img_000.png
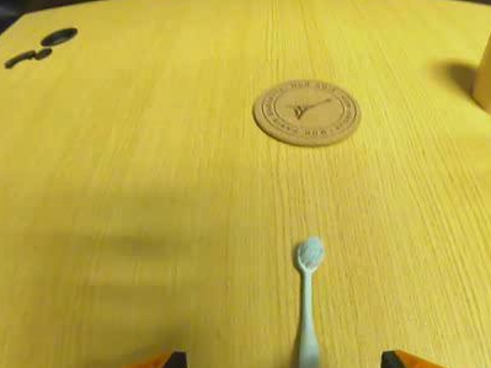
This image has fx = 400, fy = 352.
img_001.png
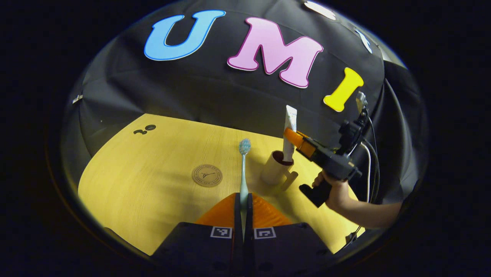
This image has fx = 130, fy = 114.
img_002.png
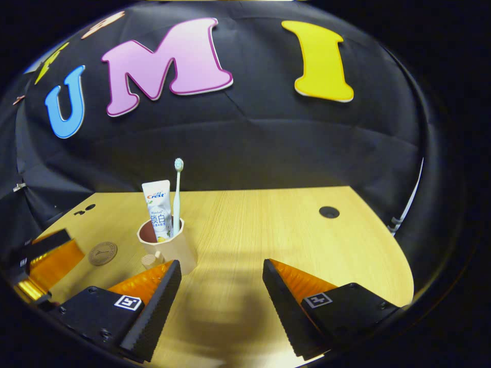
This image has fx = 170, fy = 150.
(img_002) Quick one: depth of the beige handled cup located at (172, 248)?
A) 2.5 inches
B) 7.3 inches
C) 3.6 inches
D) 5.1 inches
B
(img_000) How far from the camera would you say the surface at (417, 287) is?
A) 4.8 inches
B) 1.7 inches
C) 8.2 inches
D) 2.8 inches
C
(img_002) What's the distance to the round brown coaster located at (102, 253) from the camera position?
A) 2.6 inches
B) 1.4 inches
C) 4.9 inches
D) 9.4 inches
D
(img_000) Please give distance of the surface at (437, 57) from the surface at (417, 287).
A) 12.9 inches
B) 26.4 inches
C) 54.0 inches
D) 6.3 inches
A
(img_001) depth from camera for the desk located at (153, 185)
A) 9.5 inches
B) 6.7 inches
A
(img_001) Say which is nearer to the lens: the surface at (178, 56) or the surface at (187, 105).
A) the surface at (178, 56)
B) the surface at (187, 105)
A
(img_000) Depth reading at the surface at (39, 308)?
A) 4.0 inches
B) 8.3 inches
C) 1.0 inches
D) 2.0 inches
B
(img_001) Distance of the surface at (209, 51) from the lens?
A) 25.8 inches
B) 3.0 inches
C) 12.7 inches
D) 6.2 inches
C
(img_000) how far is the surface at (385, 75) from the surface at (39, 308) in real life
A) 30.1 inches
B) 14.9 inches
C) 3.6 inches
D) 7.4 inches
B
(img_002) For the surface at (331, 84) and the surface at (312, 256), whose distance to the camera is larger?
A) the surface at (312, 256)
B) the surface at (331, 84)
B
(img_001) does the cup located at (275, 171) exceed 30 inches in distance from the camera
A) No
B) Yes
A
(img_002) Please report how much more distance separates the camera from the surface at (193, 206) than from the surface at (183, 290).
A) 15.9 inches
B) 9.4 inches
B
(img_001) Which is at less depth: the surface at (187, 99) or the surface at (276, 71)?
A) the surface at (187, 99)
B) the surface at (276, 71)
B
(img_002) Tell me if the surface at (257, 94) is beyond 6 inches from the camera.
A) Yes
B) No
A
